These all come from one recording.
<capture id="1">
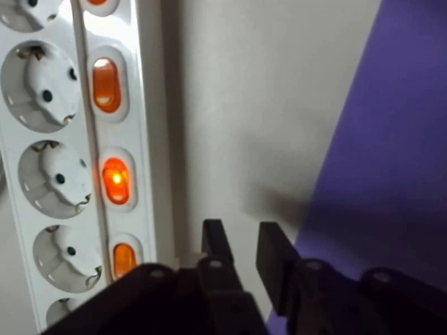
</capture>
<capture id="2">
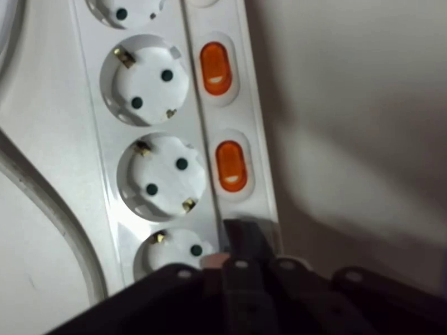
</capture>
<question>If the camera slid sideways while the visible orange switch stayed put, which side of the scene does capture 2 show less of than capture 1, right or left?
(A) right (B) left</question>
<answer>A</answer>
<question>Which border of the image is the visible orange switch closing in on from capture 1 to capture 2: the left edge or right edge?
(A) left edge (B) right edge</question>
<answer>B</answer>
